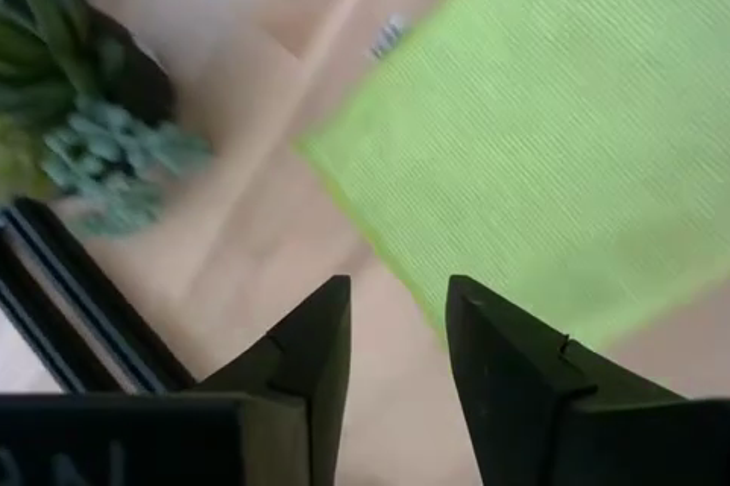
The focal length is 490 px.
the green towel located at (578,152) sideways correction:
7.9 cm right
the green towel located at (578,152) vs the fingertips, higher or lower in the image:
higher
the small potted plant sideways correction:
14.1 cm left
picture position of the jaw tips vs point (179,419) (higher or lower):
higher
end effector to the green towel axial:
9.6 cm
